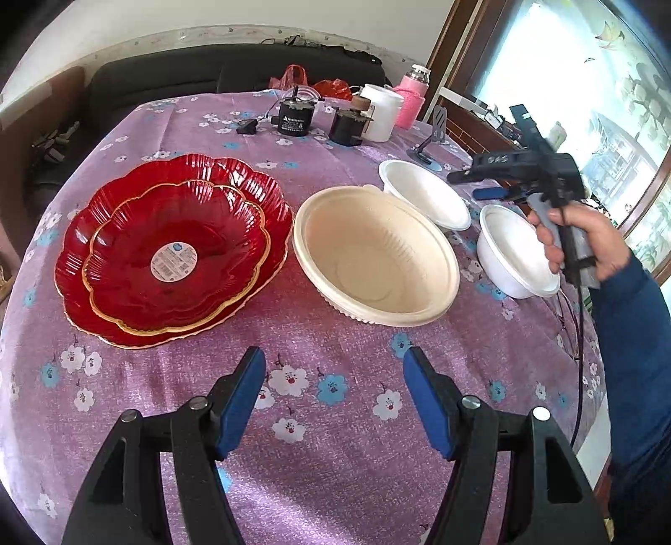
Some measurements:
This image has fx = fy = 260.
So how far away from us is the purple flowered tablecloth at pixel (335, 419) in this picture? Answer: 15.7 centimeters
How far off is the white container at pixel (379, 111) from whoever took this picture? Answer: 40.2 centimeters
does the phone stand at pixel (439, 125) exceed 80 centimeters in distance from the camera Answer: no
From the camera's point of view, is the large cream bowl at pixel (375, 255) or the point at (338, 325) farther away? Answer: the large cream bowl at pixel (375, 255)
Tell me how far into the scene the pink flask at pixel (411, 100) sits, measured from the camera. Answer: 49.8 centimeters
depth check: the point at (489, 190) beyond the point at (434, 469)? Answer: yes
Would you say the point at (122, 248) or the point at (244, 487) is farther from the camera? Answer: the point at (122, 248)
Give me the depth of the point at (170, 404). Answer: 12.9 centimeters
